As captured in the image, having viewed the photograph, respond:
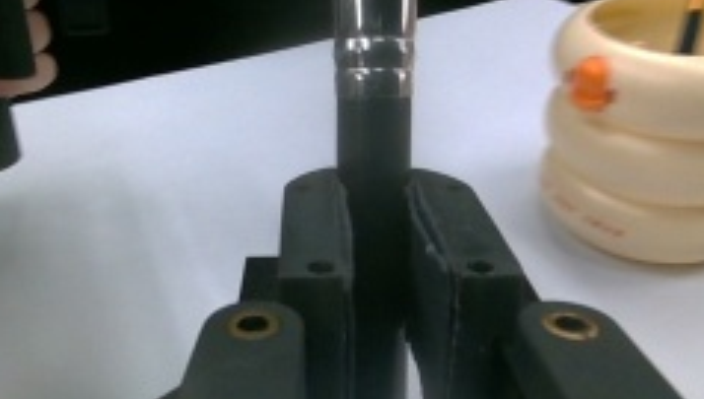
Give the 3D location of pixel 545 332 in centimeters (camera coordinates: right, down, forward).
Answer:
(2.1, 1.4, 7.0)

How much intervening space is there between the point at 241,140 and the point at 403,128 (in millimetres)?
340

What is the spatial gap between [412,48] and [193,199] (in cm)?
29.5

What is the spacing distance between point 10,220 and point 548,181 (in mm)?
297

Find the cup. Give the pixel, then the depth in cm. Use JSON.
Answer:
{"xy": [681, 143], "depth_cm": 25.7}

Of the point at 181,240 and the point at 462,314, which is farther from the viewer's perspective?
the point at 181,240

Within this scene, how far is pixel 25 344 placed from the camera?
27.9 centimetres

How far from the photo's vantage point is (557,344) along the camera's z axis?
2.67 inches

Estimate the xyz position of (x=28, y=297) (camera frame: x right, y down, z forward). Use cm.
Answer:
(-15.8, 4.8, 30.5)

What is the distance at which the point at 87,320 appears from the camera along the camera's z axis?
0.290 metres

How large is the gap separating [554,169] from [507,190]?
4.3 centimetres

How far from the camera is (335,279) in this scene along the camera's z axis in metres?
0.071

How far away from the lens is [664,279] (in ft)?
0.945

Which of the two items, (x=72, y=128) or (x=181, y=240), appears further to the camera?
(x=72, y=128)

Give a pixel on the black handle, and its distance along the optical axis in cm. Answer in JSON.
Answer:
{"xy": [371, 276], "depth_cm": 9.0}

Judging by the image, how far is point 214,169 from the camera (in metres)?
0.389

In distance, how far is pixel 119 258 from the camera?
1.067 ft

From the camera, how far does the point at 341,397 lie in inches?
3.01
